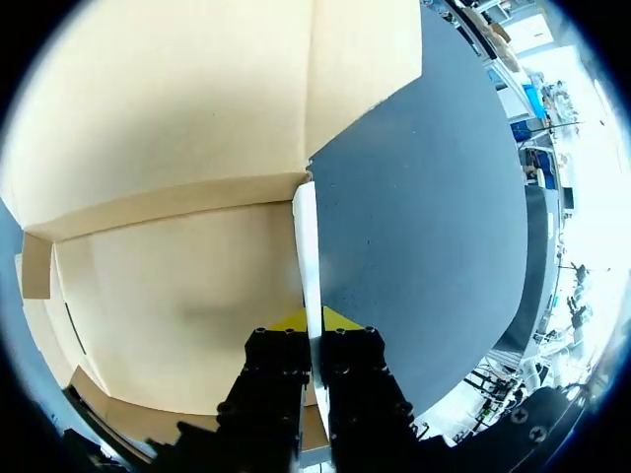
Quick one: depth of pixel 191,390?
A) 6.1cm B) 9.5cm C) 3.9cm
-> B) 9.5cm
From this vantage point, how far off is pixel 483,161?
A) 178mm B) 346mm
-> A) 178mm
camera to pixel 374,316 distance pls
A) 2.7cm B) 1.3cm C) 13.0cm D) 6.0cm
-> C) 13.0cm
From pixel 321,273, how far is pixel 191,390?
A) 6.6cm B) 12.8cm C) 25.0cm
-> B) 12.8cm
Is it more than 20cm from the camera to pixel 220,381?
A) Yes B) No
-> B) No
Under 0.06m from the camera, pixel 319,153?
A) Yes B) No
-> B) No
